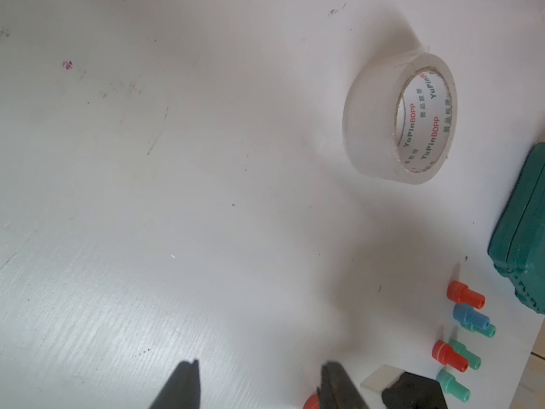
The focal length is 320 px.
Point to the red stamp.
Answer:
(310, 407)

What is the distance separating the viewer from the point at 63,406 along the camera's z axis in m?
0.196

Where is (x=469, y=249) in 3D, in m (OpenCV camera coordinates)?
(0.271, 0.058, 0.454)

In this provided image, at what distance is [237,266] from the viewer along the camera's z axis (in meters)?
0.247

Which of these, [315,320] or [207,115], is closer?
[207,115]

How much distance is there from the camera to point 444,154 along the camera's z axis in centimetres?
29.2

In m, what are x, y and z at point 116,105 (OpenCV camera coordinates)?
(-0.090, -0.053, 0.180)

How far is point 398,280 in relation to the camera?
1.221 feet

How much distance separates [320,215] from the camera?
0.285m

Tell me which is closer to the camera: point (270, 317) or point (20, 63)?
point (20, 63)

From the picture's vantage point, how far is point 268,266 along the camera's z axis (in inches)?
10.37

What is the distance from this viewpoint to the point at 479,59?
379mm

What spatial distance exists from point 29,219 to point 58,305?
5.1cm

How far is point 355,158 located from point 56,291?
23.9 centimetres

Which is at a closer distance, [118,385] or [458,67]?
[118,385]

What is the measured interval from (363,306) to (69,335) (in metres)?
0.268

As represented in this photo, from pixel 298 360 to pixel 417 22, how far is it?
321 millimetres

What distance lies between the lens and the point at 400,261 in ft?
1.205
